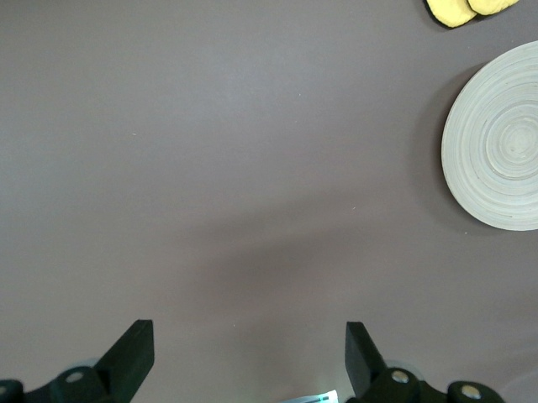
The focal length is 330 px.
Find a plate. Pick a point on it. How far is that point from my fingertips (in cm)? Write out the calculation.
Where the fingertips would meet: pixel (251, 328), depth ≈ 16.4 cm
Plate: pixel (490, 134), depth ≈ 53.9 cm
Ahead = object depth − fingertip depth = 53.9 − 16.4 = 37.5 cm
Right of the fingertips ≈ 37.6 cm
Down from the fingertips ≈ -18.0 cm
Straight-line distance = √(ahead² + right² + down²) = √(37.5² + 37.6² + (-18.0)²) = 56.1 cm
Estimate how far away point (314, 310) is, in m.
0.610
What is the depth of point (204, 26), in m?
0.506
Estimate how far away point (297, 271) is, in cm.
59.2
